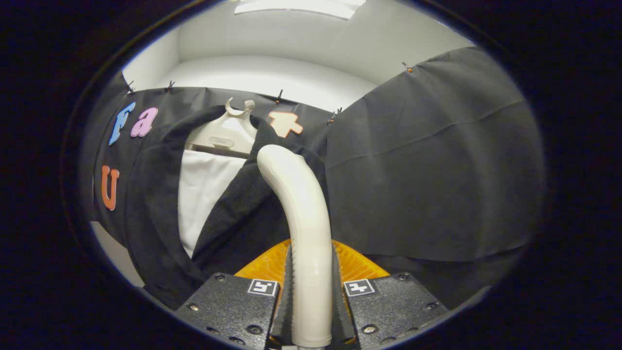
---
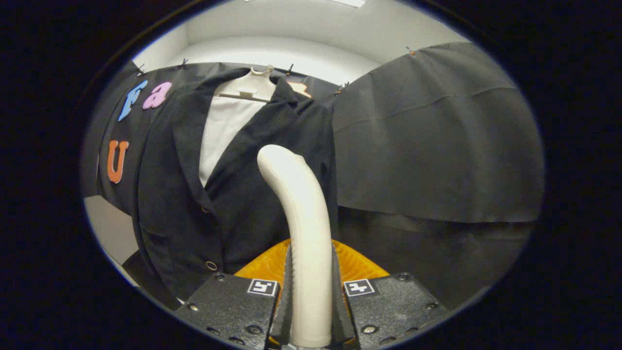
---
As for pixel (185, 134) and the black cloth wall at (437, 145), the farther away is the black cloth wall at (437, 145).
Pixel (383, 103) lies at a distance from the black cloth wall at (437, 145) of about 30.8 cm.
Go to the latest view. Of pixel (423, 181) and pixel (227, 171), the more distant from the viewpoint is pixel (423, 181).
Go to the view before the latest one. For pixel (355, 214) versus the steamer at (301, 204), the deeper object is pixel (355, 214).
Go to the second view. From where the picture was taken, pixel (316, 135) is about 30.8 cm away.
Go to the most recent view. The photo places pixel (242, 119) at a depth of 23.9 cm.
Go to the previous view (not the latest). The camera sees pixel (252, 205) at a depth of 20.3 cm.
